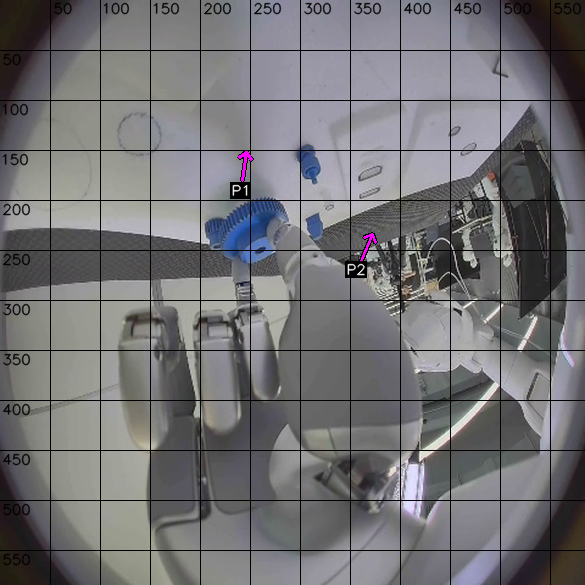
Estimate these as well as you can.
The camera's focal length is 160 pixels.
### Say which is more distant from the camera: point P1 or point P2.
point P2

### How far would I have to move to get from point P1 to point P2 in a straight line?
39.2 cm

